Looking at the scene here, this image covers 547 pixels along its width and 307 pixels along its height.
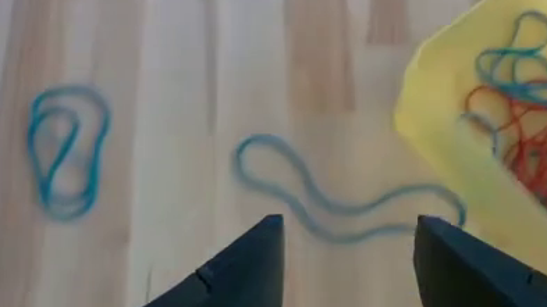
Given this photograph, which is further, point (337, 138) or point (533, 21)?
point (533, 21)

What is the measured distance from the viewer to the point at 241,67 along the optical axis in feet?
0.95

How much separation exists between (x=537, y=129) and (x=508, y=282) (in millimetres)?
256

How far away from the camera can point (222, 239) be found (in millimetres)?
255

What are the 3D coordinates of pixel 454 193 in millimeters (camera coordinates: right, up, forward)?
(111, -25, 269)

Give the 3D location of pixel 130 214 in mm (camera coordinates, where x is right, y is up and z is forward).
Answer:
(-78, -34, 258)

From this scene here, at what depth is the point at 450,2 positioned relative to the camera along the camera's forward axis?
31.5 cm

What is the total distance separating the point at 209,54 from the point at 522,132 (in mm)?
208

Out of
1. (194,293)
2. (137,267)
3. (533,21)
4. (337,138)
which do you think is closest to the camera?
(194,293)

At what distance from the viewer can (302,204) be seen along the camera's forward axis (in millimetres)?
264

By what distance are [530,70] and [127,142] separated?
0.880ft

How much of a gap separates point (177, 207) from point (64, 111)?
0.287 feet

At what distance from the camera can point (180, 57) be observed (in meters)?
0.29

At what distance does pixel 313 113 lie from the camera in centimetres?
28.2

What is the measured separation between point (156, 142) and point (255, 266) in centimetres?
20.6

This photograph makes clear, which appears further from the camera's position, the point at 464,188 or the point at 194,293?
the point at 464,188

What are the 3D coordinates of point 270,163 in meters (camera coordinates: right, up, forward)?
(-0.001, -0.006, 0.271)

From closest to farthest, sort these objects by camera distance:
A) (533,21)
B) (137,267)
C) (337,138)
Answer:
(137,267) → (337,138) → (533,21)

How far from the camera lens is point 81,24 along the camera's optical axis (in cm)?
29.3

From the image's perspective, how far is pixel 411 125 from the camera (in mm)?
264

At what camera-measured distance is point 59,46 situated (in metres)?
0.29

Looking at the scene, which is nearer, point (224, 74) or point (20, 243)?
point (20, 243)

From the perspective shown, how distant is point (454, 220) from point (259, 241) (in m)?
0.21
